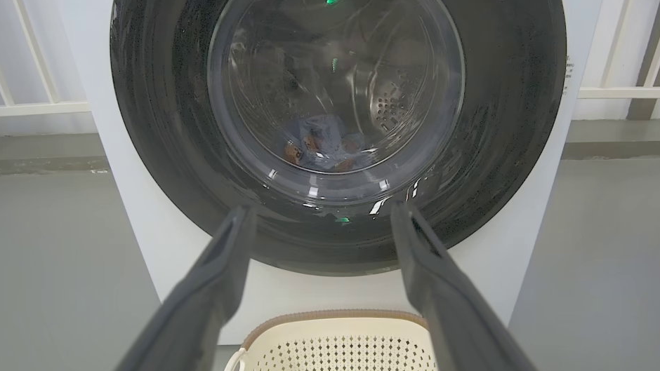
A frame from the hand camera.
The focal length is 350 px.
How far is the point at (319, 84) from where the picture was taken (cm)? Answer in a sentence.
The range from the camera to the point at (319, 84) is 41.7 cm.

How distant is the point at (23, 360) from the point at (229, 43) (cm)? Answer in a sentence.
Measured in 3D, the distance from the point at (229, 43) to the point at (23, 360) is 66.0 cm.

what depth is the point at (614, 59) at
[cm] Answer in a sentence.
The range from the camera to the point at (614, 59) is 113.9 cm.

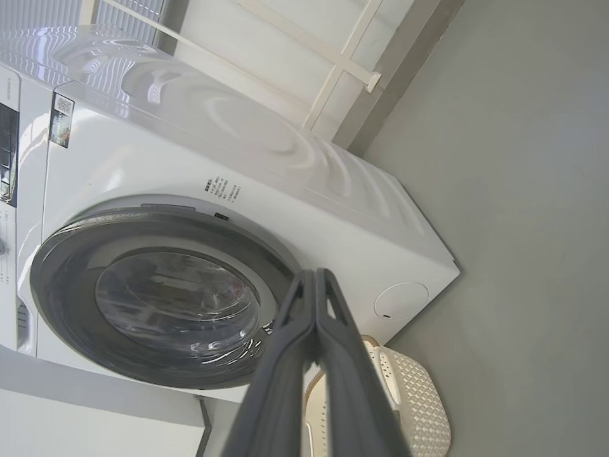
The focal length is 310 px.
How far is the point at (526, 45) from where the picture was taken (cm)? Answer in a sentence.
The range from the camera to the point at (526, 45) is 61.3 cm.

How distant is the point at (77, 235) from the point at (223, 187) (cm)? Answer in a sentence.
Measured in 3D, the distance from the point at (223, 187) to the point at (77, 235) is 19.2 cm.

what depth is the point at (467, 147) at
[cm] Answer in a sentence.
The range from the camera to the point at (467, 147) is 67.4 cm.

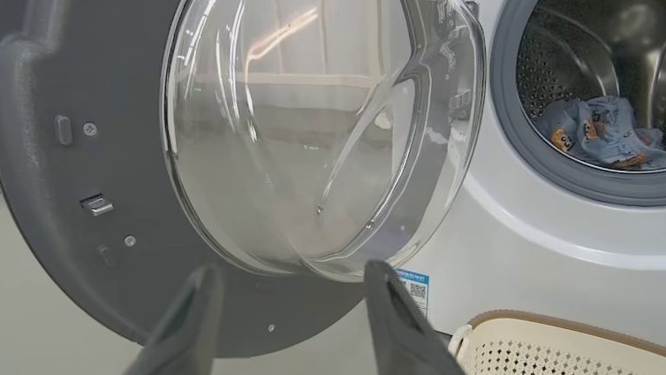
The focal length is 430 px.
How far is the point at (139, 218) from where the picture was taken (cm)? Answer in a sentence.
The range from the camera to the point at (139, 218) is 26.2 cm.

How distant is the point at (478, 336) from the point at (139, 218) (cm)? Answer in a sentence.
Measured in 3D, the distance from the point at (139, 218) to the point at (478, 336) is 48.4 cm.

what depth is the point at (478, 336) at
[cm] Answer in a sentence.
The range from the camera to the point at (478, 336) is 58.2 cm.

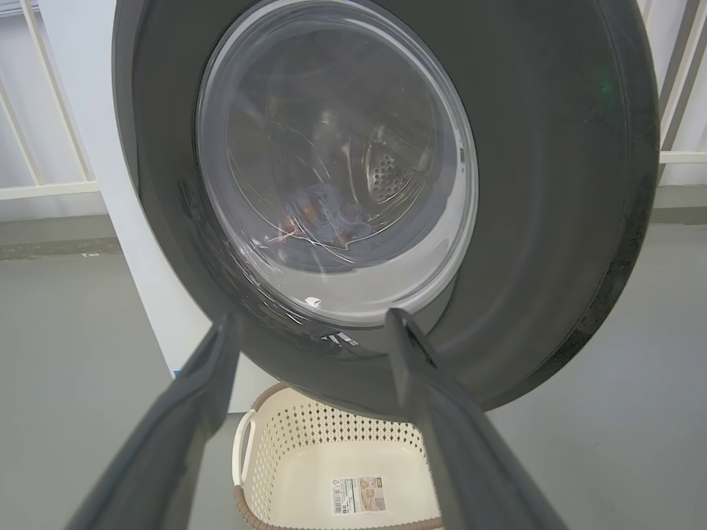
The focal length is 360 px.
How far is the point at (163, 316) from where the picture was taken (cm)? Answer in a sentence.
The range from the camera to the point at (163, 316) is 50.0 cm.

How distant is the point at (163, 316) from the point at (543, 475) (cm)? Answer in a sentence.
Measured in 3D, the distance from the point at (543, 475) to the point at (163, 316) is 59.9 cm.

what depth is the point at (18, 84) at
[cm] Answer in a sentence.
The range from the camera to the point at (18, 84) is 93.8 cm.

